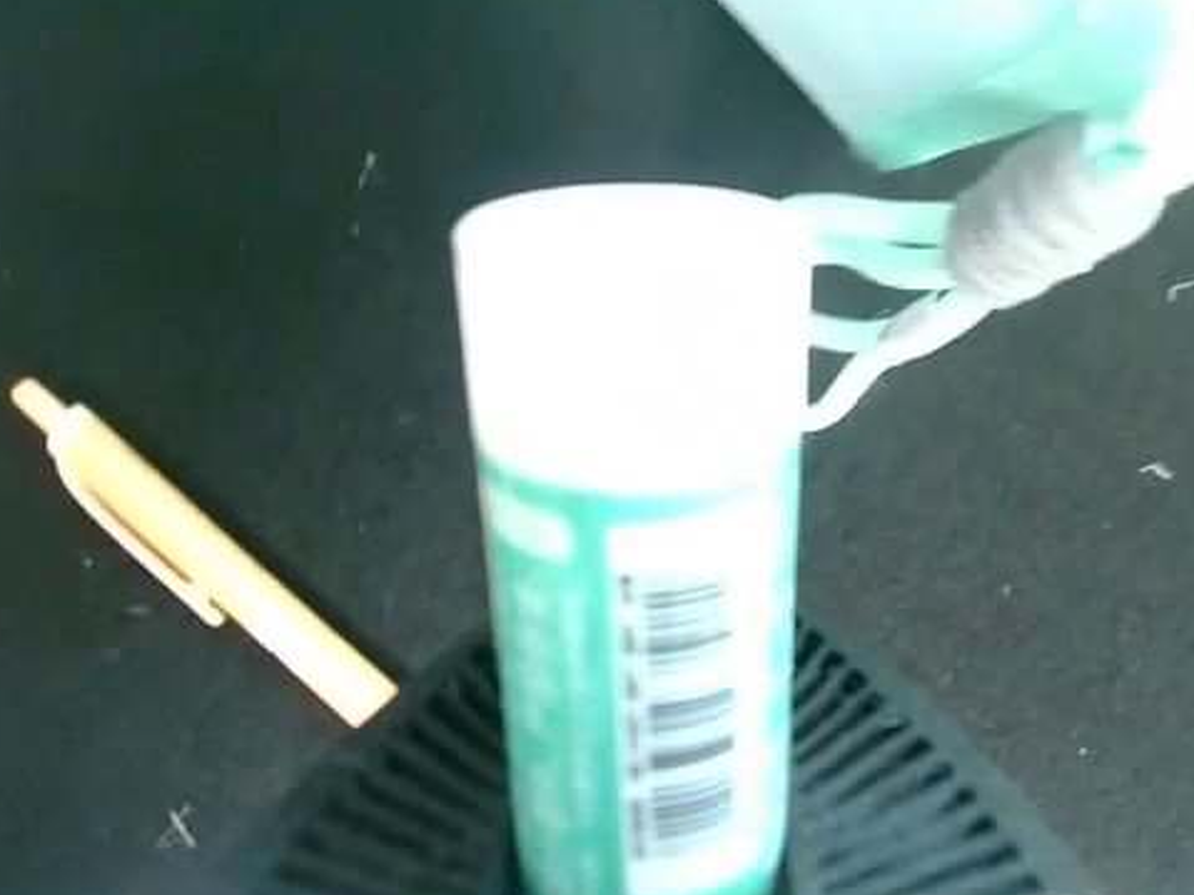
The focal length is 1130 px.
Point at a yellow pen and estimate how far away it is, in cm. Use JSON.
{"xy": [198, 562], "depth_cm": 24.0}
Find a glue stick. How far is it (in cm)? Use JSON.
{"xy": [631, 452], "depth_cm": 7.4}
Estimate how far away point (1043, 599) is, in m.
0.302
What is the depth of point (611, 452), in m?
0.074
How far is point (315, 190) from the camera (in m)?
0.266
